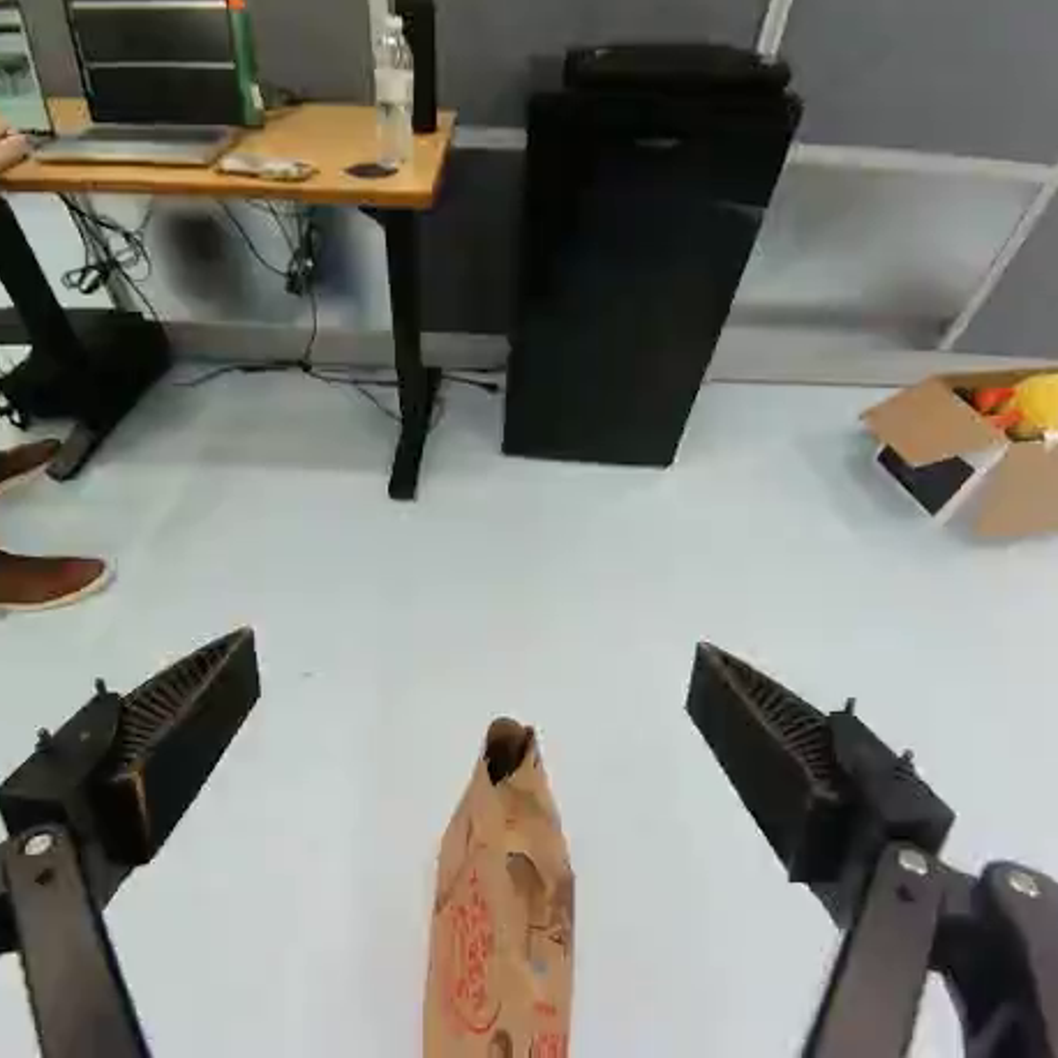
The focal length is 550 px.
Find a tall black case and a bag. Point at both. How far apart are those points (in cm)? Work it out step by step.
Tall black case: pixel (647, 185), depth ≈ 99.4 cm
Bag: pixel (500, 989), depth ≈ 52.8 cm
Offset across the image ≈ 110.0 cm
Depth offset = 99.4 - 52.8 = 46.6 cm
Total distance = sqrt(offset across the image^2 + depth offset^2) = sqrt(110.0^2 + 46.6^2) = 119.5 cm
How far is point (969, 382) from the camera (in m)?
1.302
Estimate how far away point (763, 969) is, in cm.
75.2
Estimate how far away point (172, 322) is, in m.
1.647
